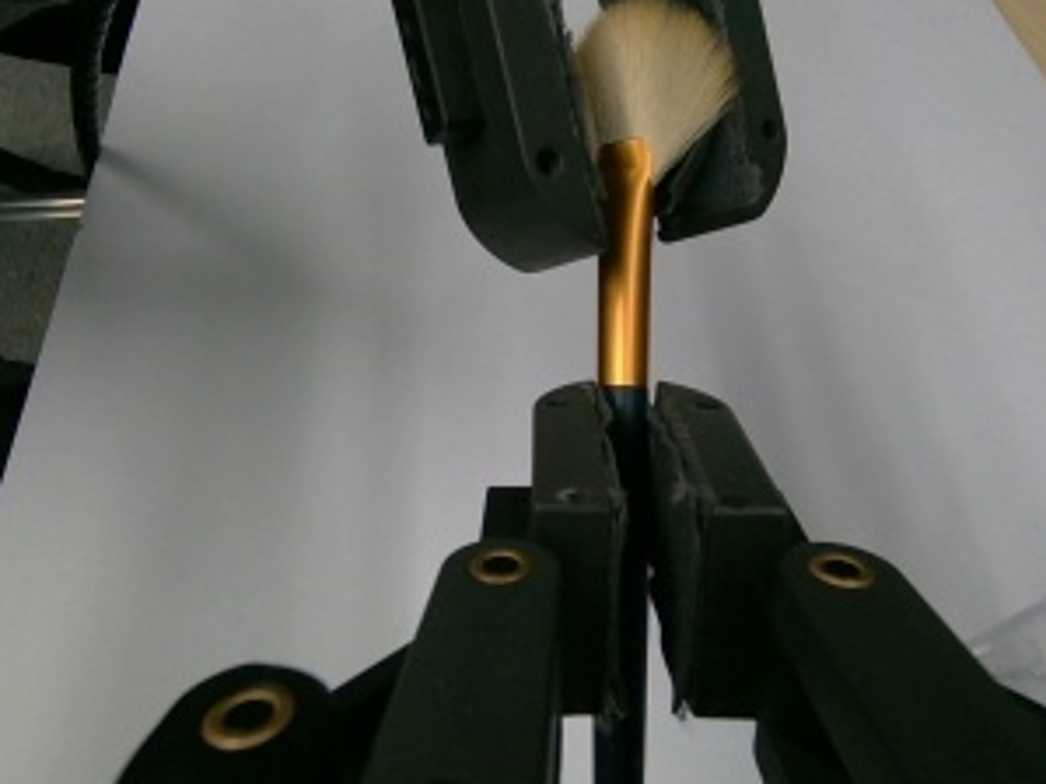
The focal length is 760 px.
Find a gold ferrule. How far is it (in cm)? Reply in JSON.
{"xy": [624, 159], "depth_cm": 9.0}
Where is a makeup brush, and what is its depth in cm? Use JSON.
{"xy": [655, 57], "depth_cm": 8.8}
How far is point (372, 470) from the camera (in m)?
0.291
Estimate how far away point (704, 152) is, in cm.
9.1
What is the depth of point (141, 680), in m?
0.249
